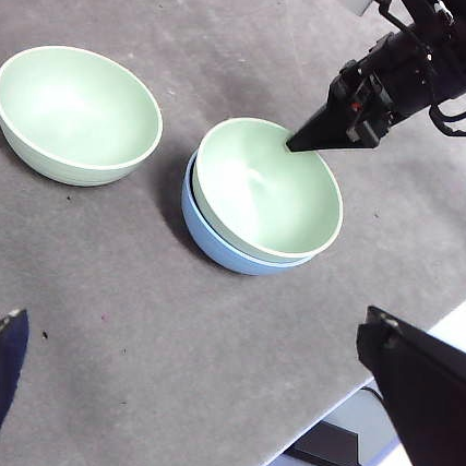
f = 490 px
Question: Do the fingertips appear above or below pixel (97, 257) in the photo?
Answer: below

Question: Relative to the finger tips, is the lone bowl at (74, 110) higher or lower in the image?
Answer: higher

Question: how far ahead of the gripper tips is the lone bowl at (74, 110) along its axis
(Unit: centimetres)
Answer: around 35.5 cm

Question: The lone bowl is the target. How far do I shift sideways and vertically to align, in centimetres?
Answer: left: 11.3 cm, up: 1.0 cm

